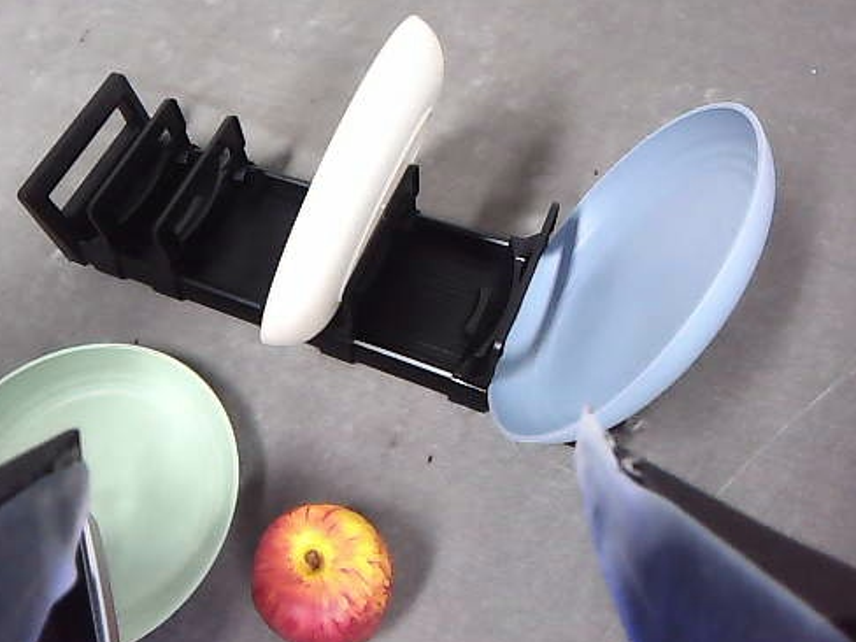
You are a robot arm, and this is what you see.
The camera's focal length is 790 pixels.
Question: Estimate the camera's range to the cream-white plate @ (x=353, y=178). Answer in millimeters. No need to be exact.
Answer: 356

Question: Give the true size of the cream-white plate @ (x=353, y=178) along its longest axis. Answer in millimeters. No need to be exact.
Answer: 180

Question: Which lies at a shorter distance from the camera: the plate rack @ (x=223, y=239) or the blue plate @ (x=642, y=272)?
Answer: blue plate

